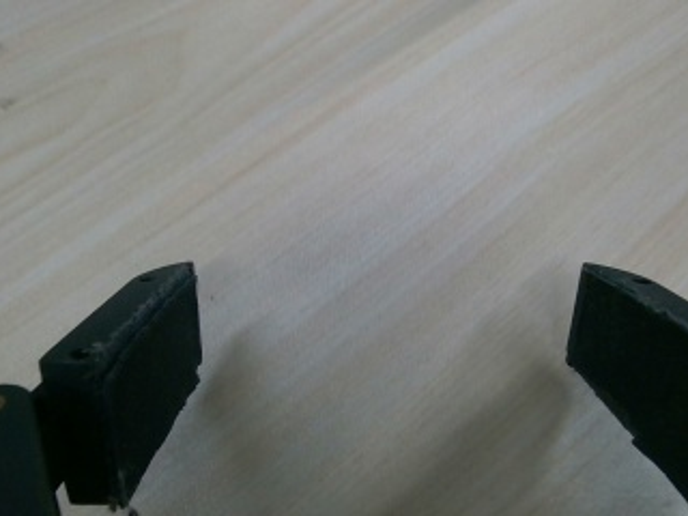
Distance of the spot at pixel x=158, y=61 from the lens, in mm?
154

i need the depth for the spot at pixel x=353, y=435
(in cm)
10.3

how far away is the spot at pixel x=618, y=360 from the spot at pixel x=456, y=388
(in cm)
3.6

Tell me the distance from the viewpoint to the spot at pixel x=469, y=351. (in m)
0.109

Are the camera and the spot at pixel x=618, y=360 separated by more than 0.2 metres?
No

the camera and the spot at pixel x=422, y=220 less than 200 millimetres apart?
Yes

